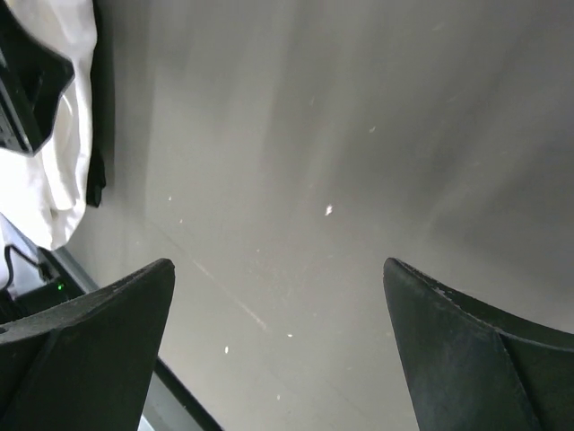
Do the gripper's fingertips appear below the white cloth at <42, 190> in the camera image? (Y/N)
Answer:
Y.
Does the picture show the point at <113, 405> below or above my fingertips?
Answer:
Below.
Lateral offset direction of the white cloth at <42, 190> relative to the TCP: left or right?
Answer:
Left.
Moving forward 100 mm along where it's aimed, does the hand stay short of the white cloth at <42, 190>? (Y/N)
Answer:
Y.
